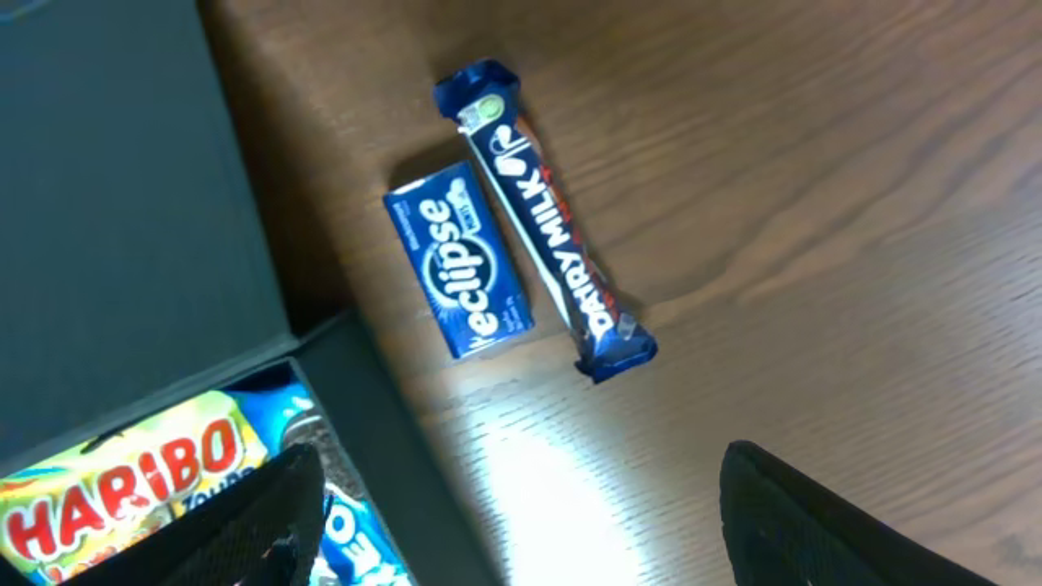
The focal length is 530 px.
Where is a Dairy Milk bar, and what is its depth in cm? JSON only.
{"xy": [549, 228], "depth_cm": 21.5}
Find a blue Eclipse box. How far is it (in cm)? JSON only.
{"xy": [461, 272], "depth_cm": 22.3}
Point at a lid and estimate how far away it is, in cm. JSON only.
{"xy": [114, 179], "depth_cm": 19.0}
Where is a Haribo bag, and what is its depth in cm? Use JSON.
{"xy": [122, 472], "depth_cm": 23.4}
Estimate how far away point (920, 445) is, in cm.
27.5
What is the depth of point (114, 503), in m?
0.23
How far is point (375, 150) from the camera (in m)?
0.23
